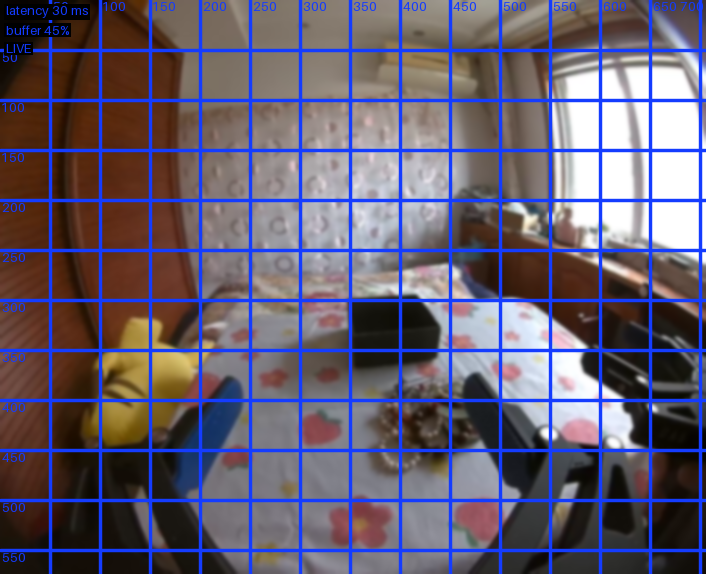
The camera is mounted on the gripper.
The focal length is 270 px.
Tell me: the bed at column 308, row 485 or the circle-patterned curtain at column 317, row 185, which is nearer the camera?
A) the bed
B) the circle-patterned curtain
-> A
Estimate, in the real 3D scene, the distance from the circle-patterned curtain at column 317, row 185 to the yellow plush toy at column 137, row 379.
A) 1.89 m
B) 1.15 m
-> A
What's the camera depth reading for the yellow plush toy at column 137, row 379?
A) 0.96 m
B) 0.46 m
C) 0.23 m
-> B
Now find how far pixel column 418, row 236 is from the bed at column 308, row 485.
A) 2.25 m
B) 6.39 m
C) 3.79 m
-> A
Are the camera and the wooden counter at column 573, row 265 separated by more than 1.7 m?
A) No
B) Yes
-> A
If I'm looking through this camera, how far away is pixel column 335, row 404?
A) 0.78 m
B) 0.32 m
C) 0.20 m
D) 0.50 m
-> B
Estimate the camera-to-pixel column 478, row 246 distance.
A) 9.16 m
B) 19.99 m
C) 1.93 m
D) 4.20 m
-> C
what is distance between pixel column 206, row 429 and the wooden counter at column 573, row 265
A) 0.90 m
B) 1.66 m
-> B
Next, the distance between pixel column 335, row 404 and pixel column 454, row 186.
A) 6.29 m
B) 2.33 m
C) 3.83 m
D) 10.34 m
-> B
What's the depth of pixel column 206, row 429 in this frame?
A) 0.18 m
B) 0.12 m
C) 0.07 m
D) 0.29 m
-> C
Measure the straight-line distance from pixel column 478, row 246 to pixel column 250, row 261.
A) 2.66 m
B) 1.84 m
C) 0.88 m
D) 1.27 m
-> B
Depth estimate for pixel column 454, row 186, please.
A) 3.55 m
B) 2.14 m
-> B
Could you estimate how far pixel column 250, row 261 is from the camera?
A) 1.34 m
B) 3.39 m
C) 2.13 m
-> C
